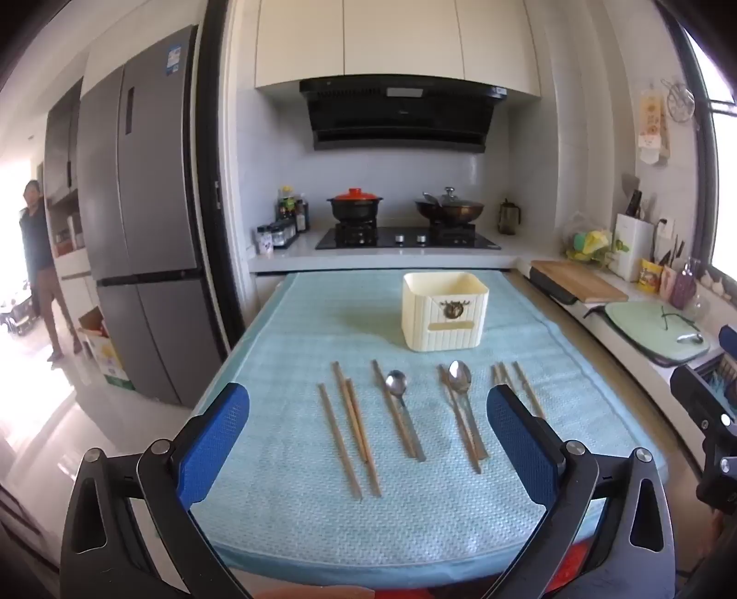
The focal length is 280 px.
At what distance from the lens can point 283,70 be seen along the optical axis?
32.84 inches

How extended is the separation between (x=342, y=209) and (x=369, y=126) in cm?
45.1

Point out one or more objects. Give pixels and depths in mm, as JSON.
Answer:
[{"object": "gas stove", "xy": [408, 237], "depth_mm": 1183}, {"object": "range hood", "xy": [399, 113], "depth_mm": 1092}, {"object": "large fridge", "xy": [138, 208], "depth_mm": 836}]

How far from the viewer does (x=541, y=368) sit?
0.477 m

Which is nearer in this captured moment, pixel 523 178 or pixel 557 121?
pixel 557 121

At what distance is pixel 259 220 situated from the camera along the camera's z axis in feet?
3.608

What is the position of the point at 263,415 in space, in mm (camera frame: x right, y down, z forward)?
(-163, 176, 407)

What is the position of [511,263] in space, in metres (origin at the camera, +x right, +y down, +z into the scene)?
(0.548, -0.155, 0.968)

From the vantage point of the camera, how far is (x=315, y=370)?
1.692 ft

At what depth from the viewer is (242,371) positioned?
1.668 ft

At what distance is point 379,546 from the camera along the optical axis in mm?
222

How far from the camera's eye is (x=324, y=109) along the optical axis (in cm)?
106.3

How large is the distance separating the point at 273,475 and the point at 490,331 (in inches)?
21.12

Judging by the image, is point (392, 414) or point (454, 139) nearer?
point (392, 414)

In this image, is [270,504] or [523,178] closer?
[270,504]

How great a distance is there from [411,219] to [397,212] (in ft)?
0.272

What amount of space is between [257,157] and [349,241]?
54.4 cm

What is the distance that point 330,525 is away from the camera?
0.246m
